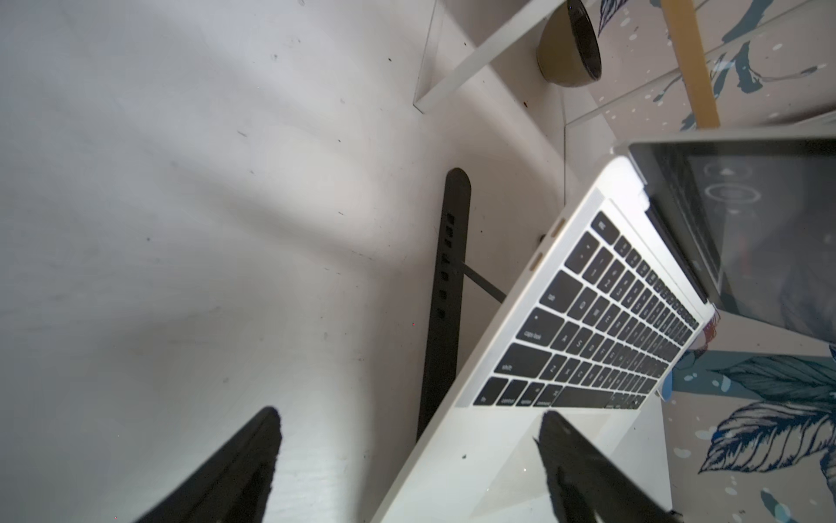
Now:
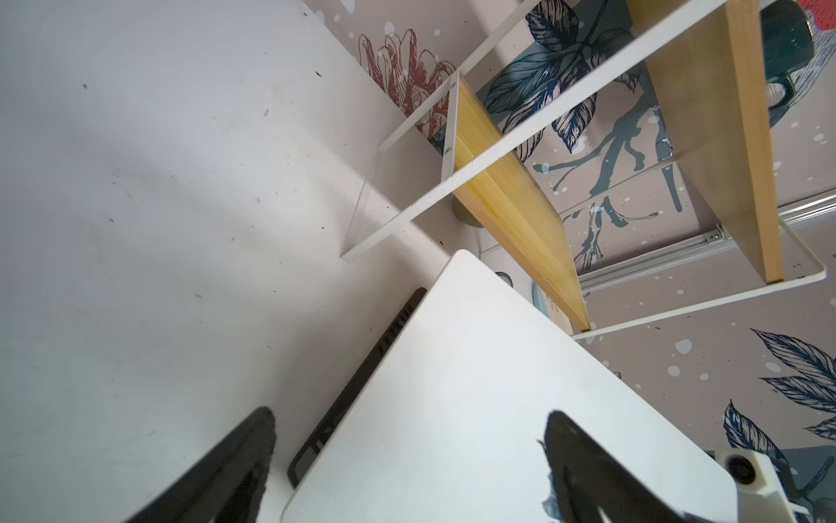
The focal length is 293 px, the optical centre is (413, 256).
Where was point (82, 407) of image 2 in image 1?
[117, 273]
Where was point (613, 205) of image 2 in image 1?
[750, 59]
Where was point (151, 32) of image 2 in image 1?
out of view
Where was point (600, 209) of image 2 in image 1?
[728, 66]
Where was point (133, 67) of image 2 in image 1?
out of view
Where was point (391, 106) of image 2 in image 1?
out of view
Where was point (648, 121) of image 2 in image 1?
out of view
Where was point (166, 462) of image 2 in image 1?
[241, 345]
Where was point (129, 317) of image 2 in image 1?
[152, 154]
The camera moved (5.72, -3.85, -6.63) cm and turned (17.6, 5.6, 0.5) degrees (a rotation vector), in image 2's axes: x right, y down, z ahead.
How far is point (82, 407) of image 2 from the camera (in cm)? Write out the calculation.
In image 1: (117, 273)
Lens distortion: small, but non-square pixels can throw off triangulation
Depth: about 16.1 cm
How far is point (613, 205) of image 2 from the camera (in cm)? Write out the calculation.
In image 1: (750, 59)
Lens distortion: small, but non-square pixels can throw off triangulation
Depth: about 75.6 cm
